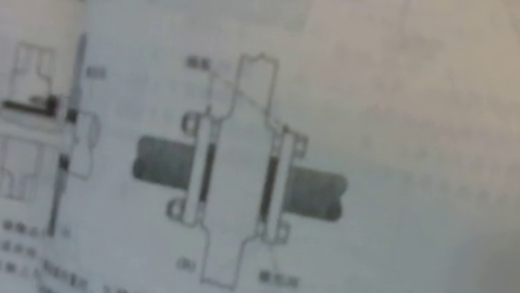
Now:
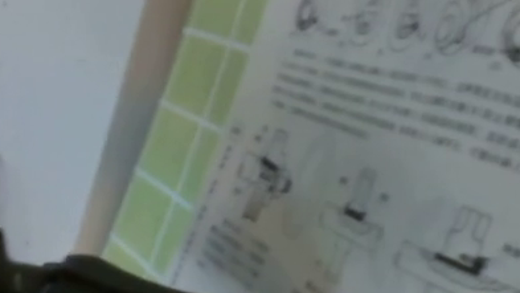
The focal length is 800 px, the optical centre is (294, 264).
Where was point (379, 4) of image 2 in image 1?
out of view
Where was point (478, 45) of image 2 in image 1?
out of view
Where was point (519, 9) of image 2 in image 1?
out of view
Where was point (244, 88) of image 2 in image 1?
out of view
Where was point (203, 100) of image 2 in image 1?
out of view
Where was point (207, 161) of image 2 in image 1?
out of view
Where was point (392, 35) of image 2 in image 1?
out of view
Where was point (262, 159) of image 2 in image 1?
out of view
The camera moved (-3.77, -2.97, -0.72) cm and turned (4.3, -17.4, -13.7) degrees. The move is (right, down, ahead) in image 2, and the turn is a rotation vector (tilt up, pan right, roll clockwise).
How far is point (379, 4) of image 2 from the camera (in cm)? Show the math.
Same point in image 1: out of view, so can't triangulate
Depth by eye: about 27.2 cm
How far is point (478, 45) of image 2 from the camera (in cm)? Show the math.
Same point in image 1: out of view, so can't triangulate
Depth by eye: about 22.5 cm
